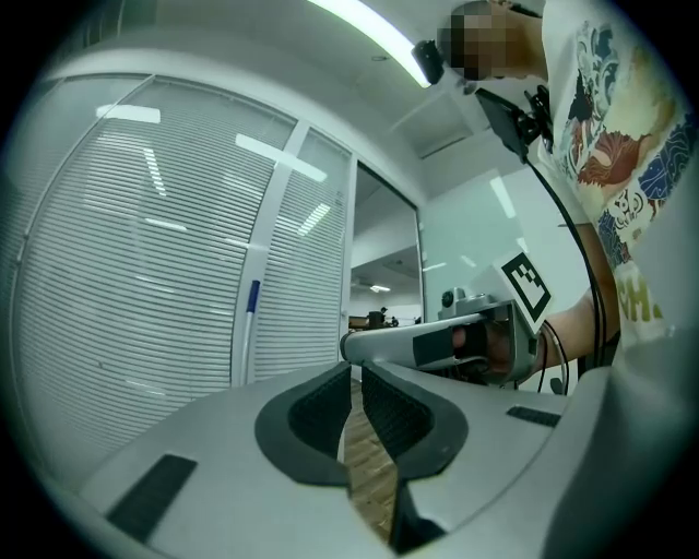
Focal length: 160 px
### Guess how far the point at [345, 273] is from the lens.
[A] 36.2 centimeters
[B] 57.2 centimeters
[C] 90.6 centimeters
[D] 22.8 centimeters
C

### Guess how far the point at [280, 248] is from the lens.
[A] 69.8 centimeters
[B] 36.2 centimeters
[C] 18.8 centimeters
A

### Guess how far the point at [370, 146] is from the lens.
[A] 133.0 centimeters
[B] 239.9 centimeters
A

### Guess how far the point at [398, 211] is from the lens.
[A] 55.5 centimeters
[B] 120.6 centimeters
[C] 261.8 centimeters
C

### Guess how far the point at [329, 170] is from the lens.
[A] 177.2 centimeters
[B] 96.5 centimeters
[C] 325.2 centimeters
B

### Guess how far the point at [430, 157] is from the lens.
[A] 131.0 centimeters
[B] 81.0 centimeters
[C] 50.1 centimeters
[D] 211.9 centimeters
D

